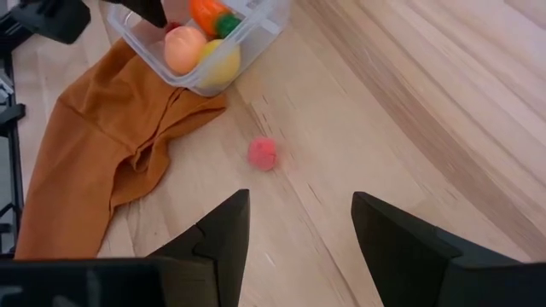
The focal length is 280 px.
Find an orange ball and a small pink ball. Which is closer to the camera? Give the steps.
Orange ball: at (184, 38), depth ≈ 30.5 cm
Small pink ball: at (262, 148), depth ≈ 25.9 cm
Compare the depths: 25.9 < 30.5
Closer: small pink ball
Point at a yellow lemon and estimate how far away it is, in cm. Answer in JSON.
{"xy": [220, 73], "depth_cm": 29.0}
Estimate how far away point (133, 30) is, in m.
0.343
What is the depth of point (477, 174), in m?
0.221
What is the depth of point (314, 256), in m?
0.239
